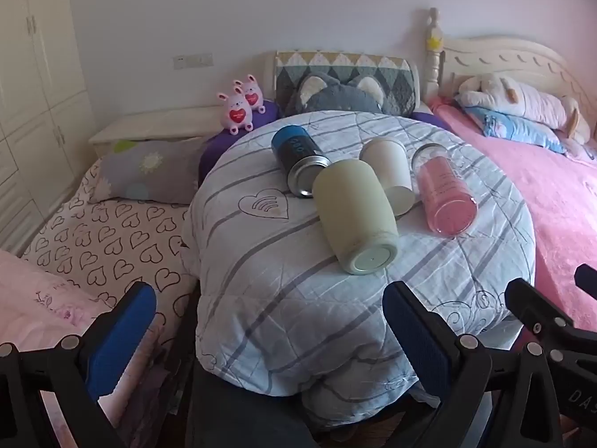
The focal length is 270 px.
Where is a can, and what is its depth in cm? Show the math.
Position in the image: (301, 160)
Opposite edges: (284, 172), (317, 145)
Apparent size = sqrt((317 - 284)^2 + (172 - 145)^2) = 43 px
Real size ≈ 5.9 cm
Distance from the camera = focal length * real size / apparent size = 270 * 5.9 / 43 = 37.0 cm
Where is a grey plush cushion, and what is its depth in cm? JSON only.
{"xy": [158, 172], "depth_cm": 112.3}
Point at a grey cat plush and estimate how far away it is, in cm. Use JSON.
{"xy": [321, 91], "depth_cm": 109.1}
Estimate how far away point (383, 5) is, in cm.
102.1
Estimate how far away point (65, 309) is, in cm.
49.6
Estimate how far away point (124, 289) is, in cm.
77.5
